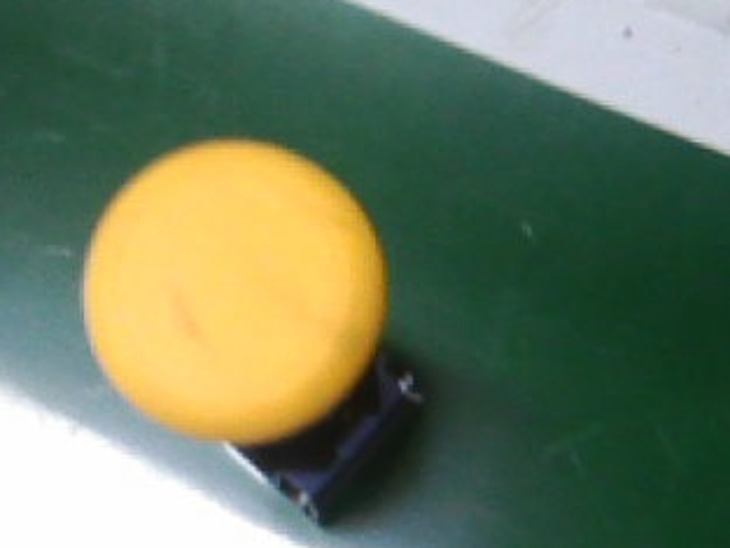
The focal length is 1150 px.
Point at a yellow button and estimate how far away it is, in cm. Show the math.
Pixel: (236, 294)
Endpoints: (98, 222), (371, 358)
Apparent size = sqrt((371 - 98)^2 + (358 - 222)^2) = 305 px
Physical size: about 3.6 cm
Distance from the camera = focal length * physical size / apparent size = 1150 * 3.6 / 305 = 13.6 cm
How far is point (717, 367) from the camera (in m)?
0.211
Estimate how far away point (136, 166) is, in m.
0.223
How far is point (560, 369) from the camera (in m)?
0.213
